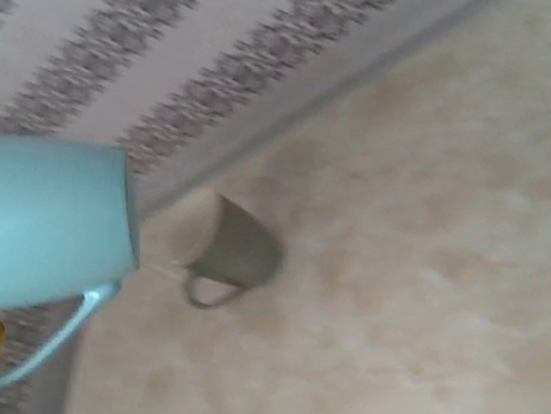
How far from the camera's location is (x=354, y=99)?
0.662 m

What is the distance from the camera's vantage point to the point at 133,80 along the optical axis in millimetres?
737

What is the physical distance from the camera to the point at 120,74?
73.2 centimetres

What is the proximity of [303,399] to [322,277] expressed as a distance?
11.5 centimetres

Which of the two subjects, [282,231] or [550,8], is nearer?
[550,8]

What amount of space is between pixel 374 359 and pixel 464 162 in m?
0.180

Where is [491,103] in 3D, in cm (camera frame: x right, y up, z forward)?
(18.2, 8.6, 52.1)

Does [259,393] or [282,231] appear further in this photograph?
[282,231]

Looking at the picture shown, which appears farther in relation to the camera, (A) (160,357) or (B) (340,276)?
(A) (160,357)

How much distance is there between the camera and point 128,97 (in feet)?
2.499

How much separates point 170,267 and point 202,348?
6.34 inches

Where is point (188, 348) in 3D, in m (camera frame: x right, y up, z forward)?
(-0.099, -0.161, 0.677)

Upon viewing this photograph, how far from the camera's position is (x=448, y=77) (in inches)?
22.52

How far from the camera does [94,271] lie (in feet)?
0.875

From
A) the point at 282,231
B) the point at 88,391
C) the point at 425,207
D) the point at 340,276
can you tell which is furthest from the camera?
the point at 88,391

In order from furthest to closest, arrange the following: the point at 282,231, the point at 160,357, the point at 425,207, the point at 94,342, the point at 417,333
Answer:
1. the point at 94,342
2. the point at 160,357
3. the point at 282,231
4. the point at 425,207
5. the point at 417,333

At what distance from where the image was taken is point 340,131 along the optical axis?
0.654 metres

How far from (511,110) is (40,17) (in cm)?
49.7

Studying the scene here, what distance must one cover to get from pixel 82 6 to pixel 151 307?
36.5 centimetres

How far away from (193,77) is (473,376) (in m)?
0.476

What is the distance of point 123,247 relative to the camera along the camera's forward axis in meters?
0.267

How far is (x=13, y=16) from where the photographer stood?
0.670m

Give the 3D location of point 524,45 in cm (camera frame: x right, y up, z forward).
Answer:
(21.0, 13.6, 52.4)
